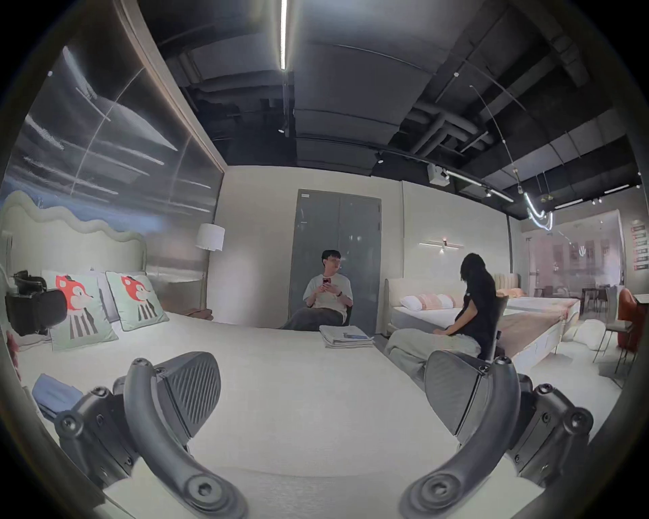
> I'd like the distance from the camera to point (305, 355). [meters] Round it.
Its depth is about 0.89 m.
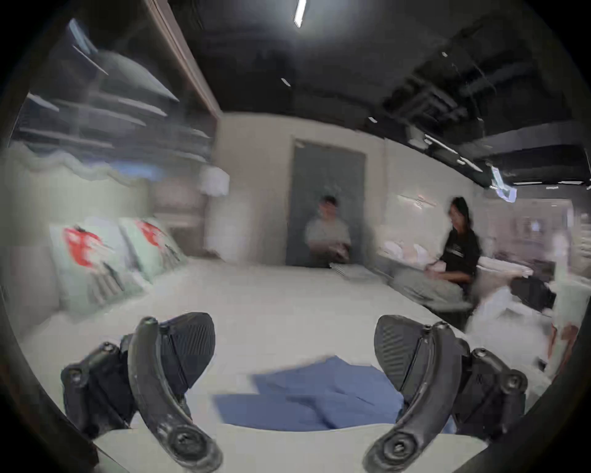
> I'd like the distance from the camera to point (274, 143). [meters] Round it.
Its depth is about 2.77 m.
